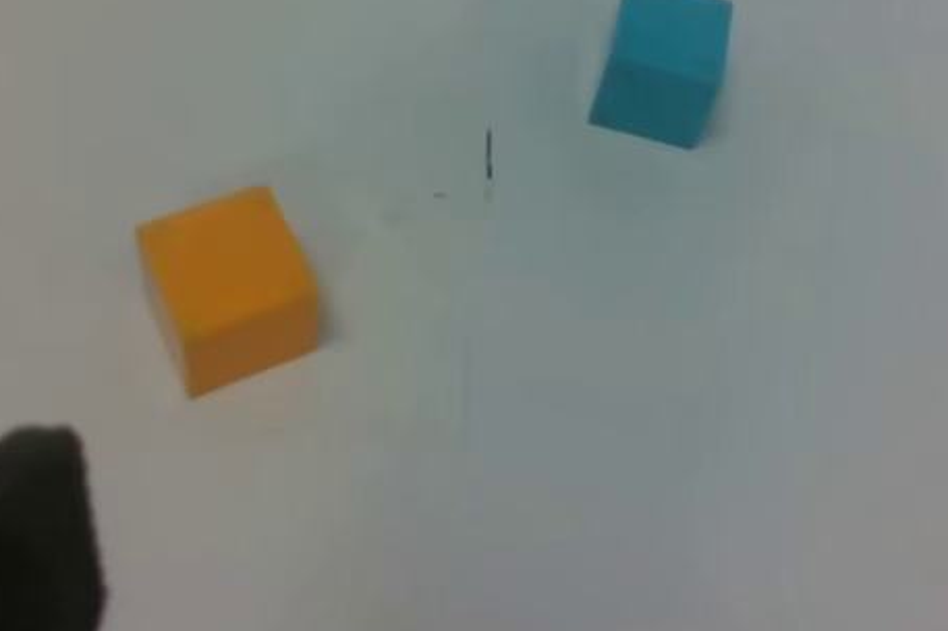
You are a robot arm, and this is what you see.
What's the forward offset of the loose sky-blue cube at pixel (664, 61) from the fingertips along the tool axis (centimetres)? 31.5 centimetres along the approach axis.
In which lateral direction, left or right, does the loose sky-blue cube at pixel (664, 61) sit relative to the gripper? My answer: right.
